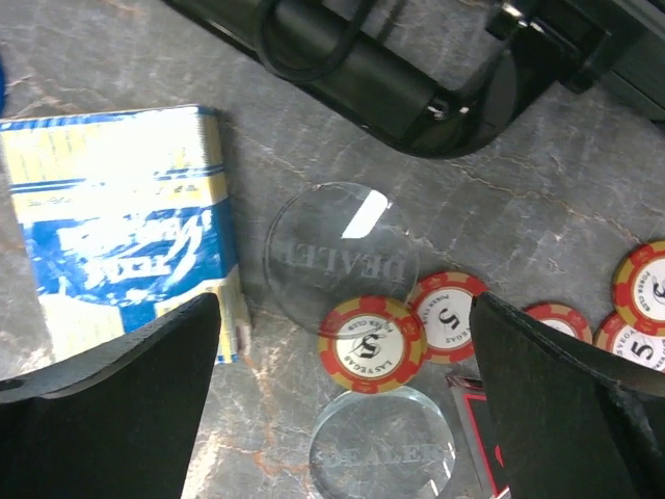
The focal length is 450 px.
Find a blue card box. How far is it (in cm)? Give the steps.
Position in the image: (124, 224)
Endpoints: (27, 255), (232, 222)
Span in pixels = √((232 - 27)² + (255 - 222)²) = 208 px
Real span ≈ 6.8 cm
Depth = focal length · real span / span in pixels = 450 · 6.8 / 208 = 14.7 cm
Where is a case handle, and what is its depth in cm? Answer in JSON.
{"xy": [368, 83], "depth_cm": 14.0}
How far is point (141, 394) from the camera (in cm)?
9.3
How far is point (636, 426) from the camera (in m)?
0.064
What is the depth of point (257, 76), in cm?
15.9
